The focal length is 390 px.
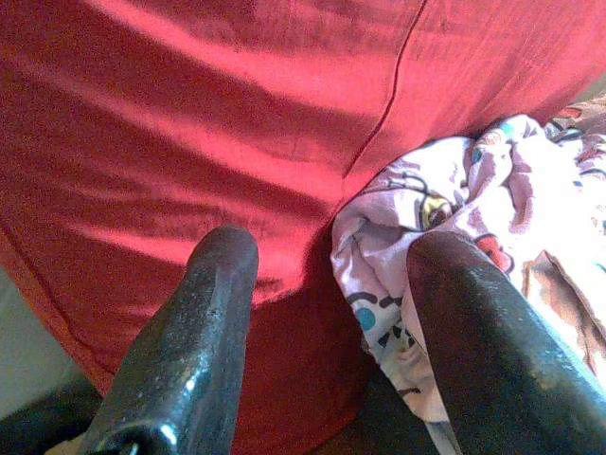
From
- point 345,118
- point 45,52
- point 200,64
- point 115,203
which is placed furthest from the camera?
point 345,118

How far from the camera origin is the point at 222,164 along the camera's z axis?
229 mm

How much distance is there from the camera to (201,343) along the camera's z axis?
6.0 cm

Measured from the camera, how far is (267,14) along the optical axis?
0.564 ft

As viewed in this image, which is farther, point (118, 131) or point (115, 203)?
point (115, 203)

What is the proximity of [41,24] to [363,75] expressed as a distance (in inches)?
6.69

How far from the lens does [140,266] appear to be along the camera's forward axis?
0.267 m

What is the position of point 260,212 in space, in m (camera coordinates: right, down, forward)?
(-0.032, -0.011, 0.303)

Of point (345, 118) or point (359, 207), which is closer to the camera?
point (345, 118)

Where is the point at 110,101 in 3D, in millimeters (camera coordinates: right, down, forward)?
(-85, -56, 169)

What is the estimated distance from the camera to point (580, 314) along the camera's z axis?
1.093 ft

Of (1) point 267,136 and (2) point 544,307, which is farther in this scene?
(2) point 544,307

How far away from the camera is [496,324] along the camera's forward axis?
0.064m

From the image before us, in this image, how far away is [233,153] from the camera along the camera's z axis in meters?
0.226

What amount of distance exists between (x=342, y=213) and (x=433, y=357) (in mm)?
349

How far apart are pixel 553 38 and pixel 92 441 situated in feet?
1.678

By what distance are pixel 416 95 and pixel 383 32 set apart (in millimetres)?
95

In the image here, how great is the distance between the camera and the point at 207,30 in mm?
164

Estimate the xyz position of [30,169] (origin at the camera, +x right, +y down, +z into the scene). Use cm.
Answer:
(-13.1, -2.8, 18.4)

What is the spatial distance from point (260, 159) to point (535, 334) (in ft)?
0.676

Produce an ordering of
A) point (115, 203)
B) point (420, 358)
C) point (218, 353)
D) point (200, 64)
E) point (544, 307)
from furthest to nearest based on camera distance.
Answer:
point (420, 358)
point (544, 307)
point (115, 203)
point (200, 64)
point (218, 353)

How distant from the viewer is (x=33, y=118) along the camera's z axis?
0.164m
